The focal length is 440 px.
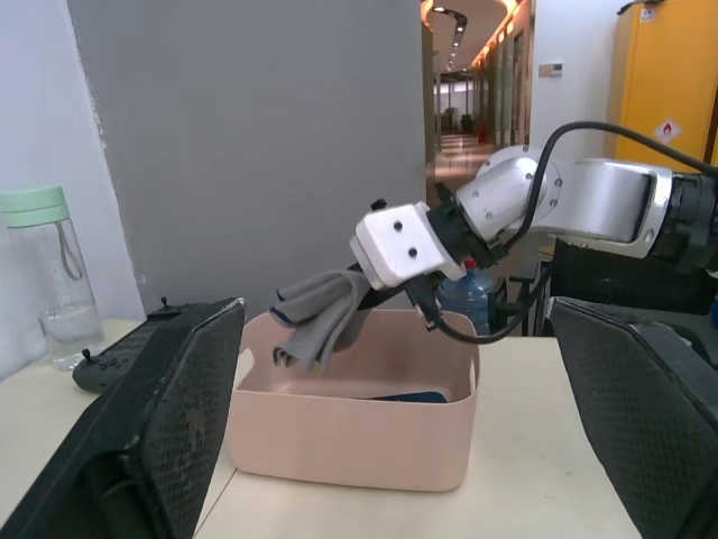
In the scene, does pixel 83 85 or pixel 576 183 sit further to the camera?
pixel 83 85

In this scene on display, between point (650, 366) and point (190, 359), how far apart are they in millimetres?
72

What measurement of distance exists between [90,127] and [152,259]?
10.01 inches

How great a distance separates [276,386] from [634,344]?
46.0 centimetres

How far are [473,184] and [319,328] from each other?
0.16 meters

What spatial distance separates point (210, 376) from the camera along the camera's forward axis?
77 mm

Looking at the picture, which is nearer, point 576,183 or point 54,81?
point 576,183

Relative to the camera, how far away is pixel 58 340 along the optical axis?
63.4 centimetres

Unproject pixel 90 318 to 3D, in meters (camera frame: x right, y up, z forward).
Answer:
(-0.402, -0.075, 0.654)

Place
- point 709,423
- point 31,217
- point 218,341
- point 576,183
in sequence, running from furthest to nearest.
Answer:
1. point 31,217
2. point 576,183
3. point 218,341
4. point 709,423

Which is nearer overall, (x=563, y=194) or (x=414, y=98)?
(x=563, y=194)

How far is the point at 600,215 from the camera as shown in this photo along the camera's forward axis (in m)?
0.28

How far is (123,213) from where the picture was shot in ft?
2.68

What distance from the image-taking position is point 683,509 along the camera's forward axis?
0.06 m

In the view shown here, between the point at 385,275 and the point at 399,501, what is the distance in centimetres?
20.7

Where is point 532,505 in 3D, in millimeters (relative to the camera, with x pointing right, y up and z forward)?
(137, -187, 344)

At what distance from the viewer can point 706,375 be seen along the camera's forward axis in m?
0.07

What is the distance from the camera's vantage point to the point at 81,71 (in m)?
0.75

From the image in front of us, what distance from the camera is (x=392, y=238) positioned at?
0.29 meters

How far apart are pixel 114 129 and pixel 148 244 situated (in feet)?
0.69

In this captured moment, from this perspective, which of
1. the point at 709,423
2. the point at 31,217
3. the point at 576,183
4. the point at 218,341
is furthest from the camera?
the point at 31,217

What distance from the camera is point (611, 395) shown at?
77 mm

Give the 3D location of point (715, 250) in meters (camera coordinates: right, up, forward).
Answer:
(0.229, 0.011, 0.279)
